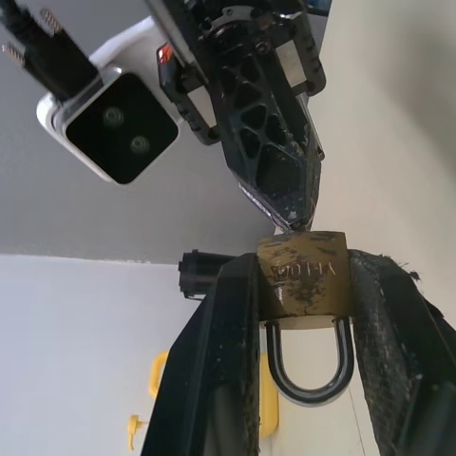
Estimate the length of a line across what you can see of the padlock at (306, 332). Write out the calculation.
Physical size ≈ 4.4 cm
Edge pixels: (304, 231), (309, 405)
Size in the image = √((309 - 304)² + (405 - 231)²) = 174 px
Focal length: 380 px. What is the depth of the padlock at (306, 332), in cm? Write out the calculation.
Distance = focal length · physical size / size in the image = 380 · 4.4 / 174 = 9.6 cm
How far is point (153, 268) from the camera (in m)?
0.877
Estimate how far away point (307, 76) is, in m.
0.137
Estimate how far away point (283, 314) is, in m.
0.089
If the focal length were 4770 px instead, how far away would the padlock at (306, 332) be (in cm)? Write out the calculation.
Distance = focal length · physical size / size in the image = 4770 · 4.4 / 174 = 120.6 cm
